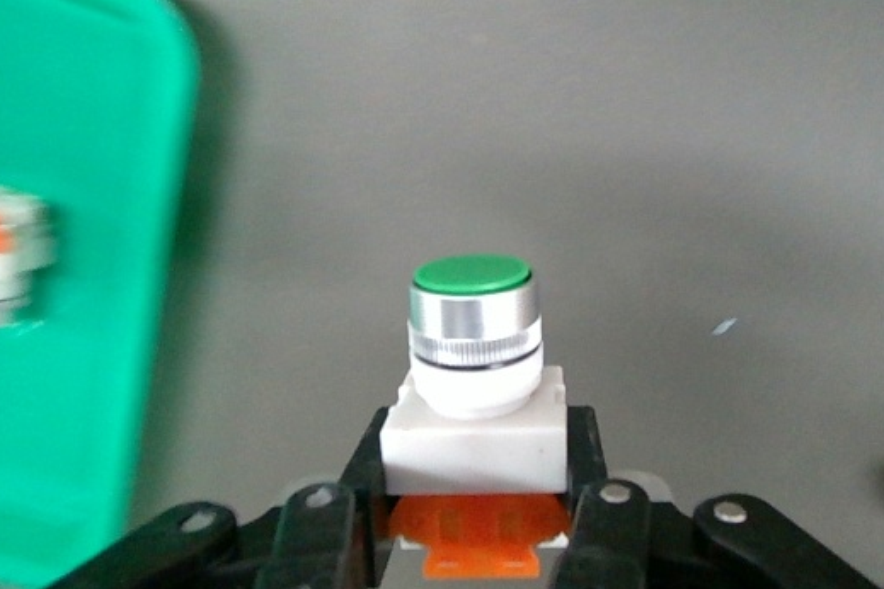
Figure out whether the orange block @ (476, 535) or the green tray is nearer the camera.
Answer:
Measured from the camera, the closer of the green tray and the orange block @ (476, 535) is the orange block.
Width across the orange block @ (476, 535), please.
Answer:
The true width of the orange block @ (476, 535) is 1.7 cm.
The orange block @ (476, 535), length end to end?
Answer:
Tip to tip, the orange block @ (476, 535) measures about 3.1 cm.
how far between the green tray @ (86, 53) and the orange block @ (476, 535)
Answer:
A straight line from the green tray @ (86, 53) to the orange block @ (476, 535) would be 28.4 cm long.
